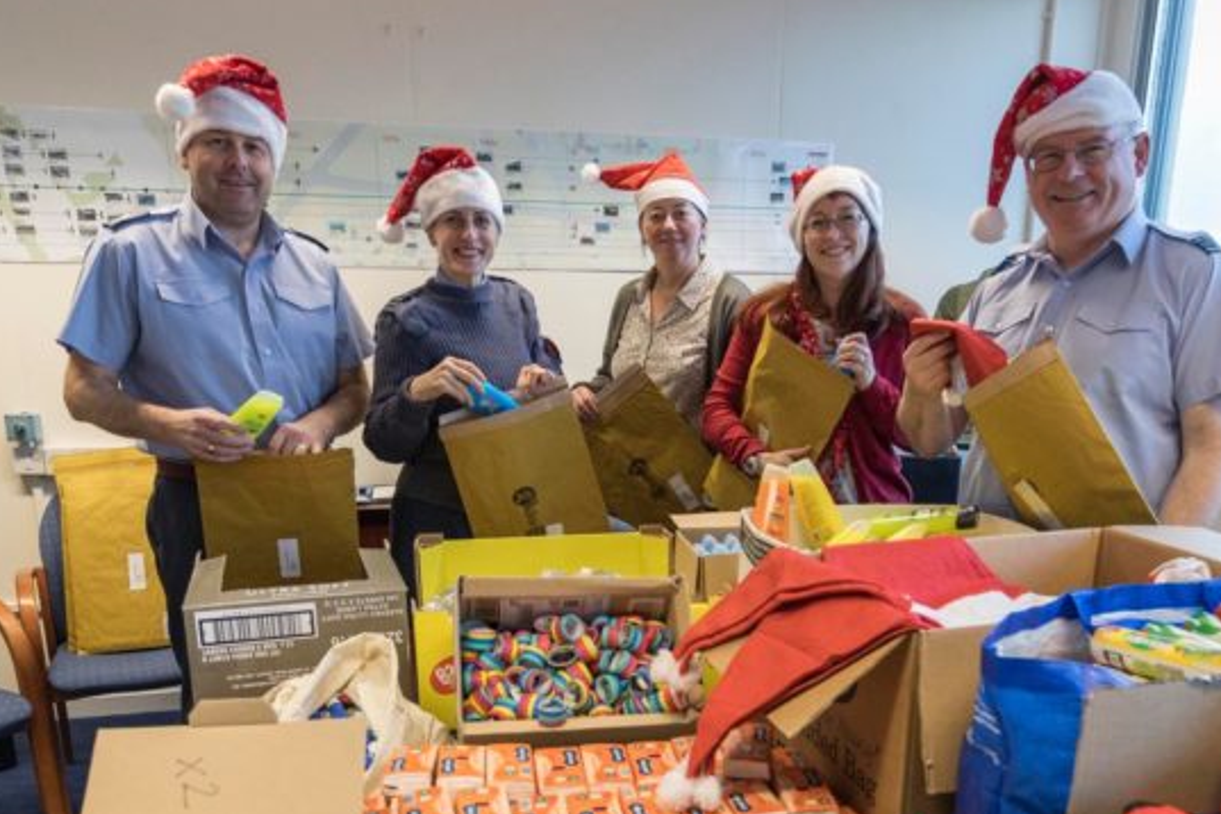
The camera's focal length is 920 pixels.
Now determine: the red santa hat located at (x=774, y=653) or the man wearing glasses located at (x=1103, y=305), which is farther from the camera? man wearing glasses
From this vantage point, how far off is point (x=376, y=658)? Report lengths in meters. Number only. 1.2
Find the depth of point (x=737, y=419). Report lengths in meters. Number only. 1.9
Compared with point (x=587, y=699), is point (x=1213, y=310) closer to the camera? No.
